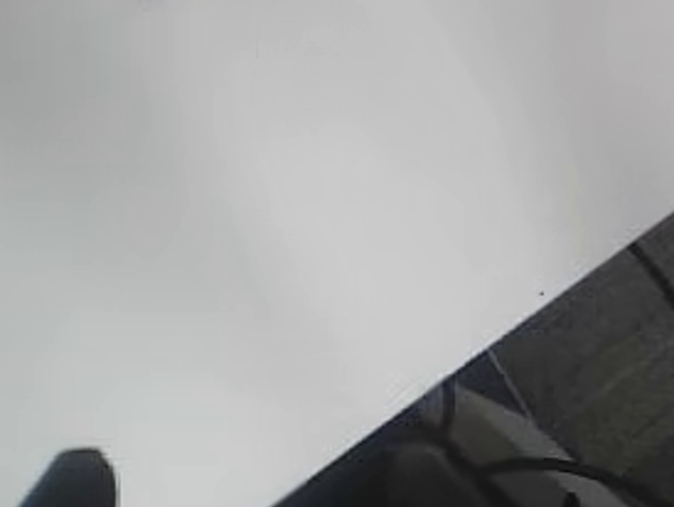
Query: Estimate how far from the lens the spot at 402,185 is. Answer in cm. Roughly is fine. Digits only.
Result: 42
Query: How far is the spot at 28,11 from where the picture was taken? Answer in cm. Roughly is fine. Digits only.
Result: 37
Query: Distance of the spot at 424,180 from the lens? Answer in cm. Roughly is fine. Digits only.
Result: 42
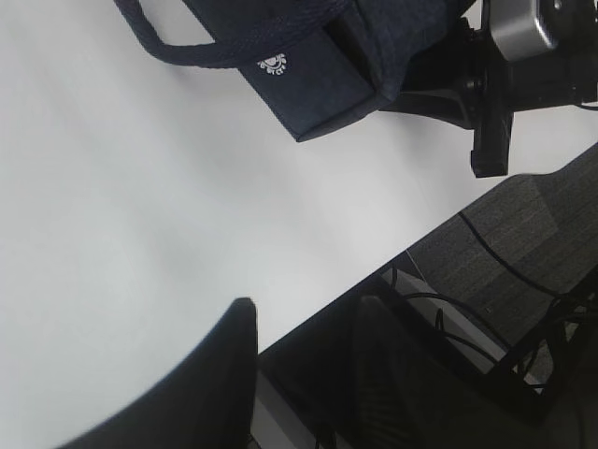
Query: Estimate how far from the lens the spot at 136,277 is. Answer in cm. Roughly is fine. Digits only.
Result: 38
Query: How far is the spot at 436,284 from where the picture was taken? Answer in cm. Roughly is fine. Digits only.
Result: 137
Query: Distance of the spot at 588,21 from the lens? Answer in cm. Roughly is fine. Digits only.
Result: 22
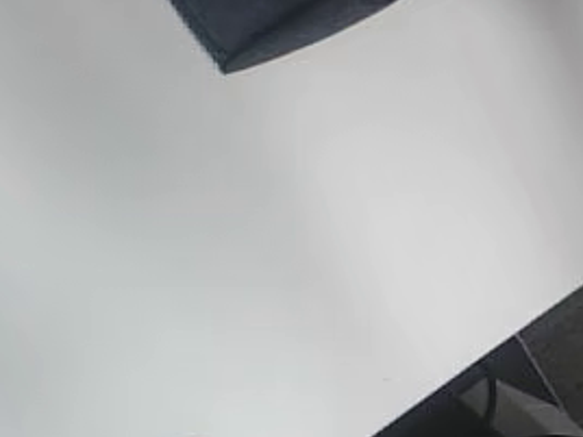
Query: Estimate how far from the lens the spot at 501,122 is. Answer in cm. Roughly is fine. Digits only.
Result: 44
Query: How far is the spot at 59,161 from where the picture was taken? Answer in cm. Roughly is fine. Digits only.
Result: 39
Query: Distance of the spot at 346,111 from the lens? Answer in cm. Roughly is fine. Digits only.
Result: 42
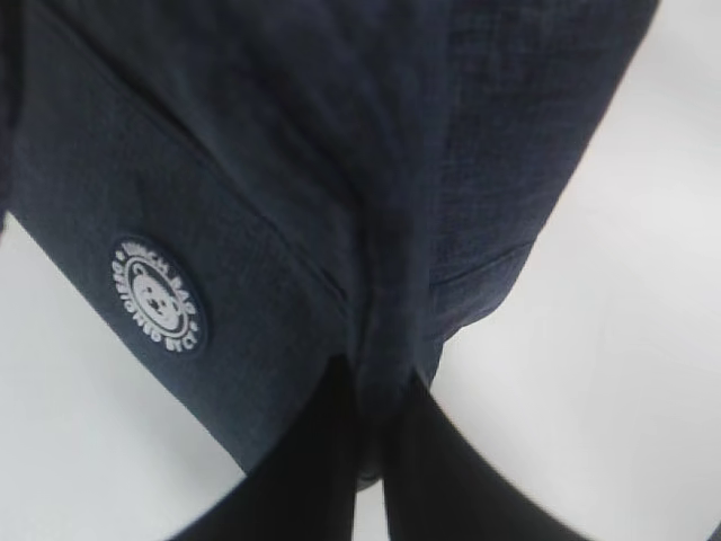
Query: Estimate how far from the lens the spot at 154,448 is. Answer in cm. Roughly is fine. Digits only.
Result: 23
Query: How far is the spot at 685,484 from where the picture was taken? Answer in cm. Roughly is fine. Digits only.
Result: 26
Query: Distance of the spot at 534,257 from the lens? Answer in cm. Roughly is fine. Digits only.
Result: 28
